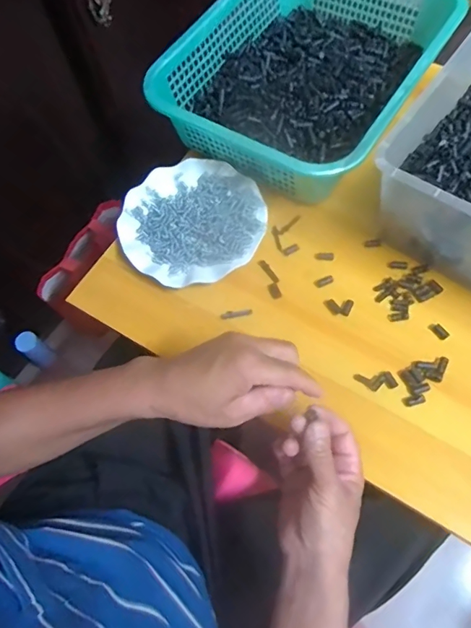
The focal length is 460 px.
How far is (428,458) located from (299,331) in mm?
189

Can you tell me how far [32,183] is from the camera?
0.844 meters

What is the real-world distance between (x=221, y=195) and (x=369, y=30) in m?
0.371

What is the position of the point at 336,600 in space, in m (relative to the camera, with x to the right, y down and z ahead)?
(0.081, 0.229, 0.368)

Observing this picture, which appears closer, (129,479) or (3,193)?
(129,479)

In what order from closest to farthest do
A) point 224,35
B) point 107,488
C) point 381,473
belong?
point 381,473 → point 107,488 → point 224,35

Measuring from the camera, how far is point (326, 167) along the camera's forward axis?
513 millimetres

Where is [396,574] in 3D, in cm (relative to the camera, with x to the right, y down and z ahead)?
(16.6, 27.0, 47.8)

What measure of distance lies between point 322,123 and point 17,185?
55.2 centimetres

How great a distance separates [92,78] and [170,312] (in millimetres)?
488

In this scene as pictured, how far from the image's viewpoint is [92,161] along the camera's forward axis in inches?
35.73

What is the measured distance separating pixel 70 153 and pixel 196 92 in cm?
32.4

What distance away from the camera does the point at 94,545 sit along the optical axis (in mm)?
412

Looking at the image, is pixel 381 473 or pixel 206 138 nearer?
pixel 381 473

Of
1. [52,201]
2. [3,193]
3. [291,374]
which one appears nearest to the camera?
[291,374]

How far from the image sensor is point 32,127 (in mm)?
757

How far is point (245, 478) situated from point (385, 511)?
232mm

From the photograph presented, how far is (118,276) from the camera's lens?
23.03 inches

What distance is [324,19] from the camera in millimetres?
725

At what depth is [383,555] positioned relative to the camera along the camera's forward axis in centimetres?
47.2

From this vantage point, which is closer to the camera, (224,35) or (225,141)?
(225,141)

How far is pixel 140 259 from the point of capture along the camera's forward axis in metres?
0.569

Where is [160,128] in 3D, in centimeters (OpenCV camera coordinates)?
(-15.7, -38.7, 96.0)
